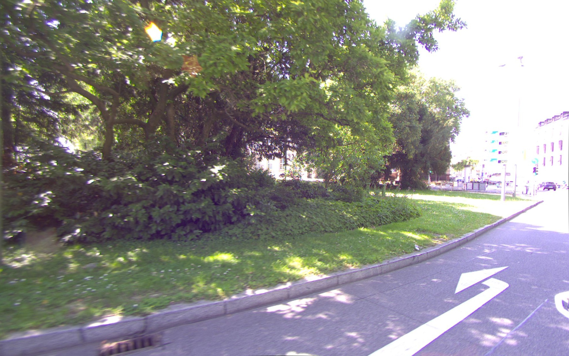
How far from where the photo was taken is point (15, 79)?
5.49 m

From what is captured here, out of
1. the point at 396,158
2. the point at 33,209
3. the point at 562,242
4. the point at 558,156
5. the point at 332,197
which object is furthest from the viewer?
the point at 558,156

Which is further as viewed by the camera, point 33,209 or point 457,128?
point 457,128

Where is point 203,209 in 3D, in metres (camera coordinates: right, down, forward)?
(-1.55, 0.53, 5.45)

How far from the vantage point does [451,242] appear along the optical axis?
6.90m

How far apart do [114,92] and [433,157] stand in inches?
1200

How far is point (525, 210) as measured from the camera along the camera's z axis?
15.1 meters

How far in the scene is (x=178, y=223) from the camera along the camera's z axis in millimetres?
5981

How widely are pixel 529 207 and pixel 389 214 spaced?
45.2 feet

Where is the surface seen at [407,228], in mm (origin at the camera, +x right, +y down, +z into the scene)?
(3111, 1196, 7480)

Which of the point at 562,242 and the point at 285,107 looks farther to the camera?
the point at 562,242

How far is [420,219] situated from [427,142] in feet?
64.4

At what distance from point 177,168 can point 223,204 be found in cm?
107

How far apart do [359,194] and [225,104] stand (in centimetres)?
730

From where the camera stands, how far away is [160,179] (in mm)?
6221

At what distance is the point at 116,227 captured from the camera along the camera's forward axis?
541cm

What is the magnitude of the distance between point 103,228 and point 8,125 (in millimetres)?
6151

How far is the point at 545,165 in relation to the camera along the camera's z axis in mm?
70610

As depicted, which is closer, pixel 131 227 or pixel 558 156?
pixel 131 227

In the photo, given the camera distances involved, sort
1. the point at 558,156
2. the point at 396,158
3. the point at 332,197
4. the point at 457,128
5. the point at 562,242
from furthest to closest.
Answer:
the point at 558,156 → the point at 457,128 → the point at 396,158 → the point at 332,197 → the point at 562,242

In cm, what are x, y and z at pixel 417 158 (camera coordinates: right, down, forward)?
(1221, -189, 2716)

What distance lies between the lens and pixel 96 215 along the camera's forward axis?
5.29 metres

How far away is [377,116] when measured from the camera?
232 inches
